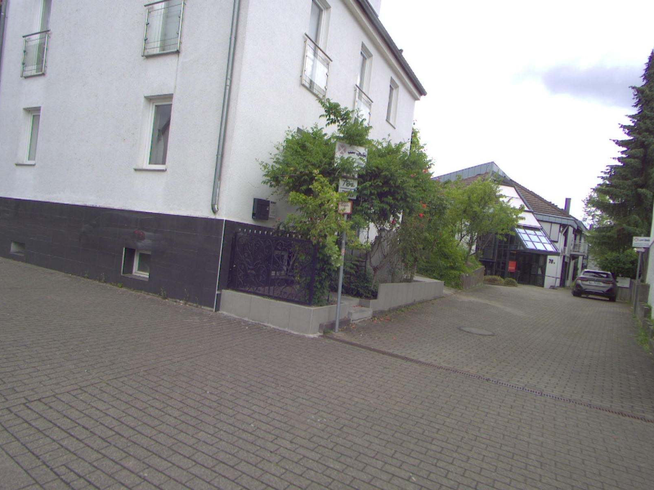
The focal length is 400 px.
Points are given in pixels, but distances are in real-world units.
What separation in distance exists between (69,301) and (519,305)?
13571 mm

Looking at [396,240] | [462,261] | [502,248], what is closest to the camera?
[396,240]

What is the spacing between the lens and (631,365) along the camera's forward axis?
6672 millimetres

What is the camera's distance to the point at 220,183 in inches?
279

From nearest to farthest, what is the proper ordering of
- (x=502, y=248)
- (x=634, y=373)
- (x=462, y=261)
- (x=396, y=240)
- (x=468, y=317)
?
(x=634, y=373)
(x=396, y=240)
(x=468, y=317)
(x=462, y=261)
(x=502, y=248)

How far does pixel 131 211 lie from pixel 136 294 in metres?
1.63

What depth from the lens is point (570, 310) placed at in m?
14.2

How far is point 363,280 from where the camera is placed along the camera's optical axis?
9.13 m

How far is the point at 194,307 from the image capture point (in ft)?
23.6

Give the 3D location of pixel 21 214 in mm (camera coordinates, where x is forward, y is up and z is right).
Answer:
(10212, 718, -7586)

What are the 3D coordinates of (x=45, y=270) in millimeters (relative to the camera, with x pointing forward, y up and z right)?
(9489, -572, -6548)

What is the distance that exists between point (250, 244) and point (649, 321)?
10.2m

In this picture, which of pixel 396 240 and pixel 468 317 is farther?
pixel 468 317

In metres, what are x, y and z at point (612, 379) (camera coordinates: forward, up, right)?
(5.75, -1.89, 4.16)

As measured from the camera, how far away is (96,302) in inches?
264

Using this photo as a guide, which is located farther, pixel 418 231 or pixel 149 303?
pixel 418 231

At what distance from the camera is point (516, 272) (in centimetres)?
2986

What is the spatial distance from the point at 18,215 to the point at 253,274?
7331 millimetres

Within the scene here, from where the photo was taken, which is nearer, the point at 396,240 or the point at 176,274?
the point at 176,274

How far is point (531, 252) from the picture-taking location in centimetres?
2765

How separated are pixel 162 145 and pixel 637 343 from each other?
11312 mm

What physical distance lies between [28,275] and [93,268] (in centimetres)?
125

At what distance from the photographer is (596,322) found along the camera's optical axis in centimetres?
1171
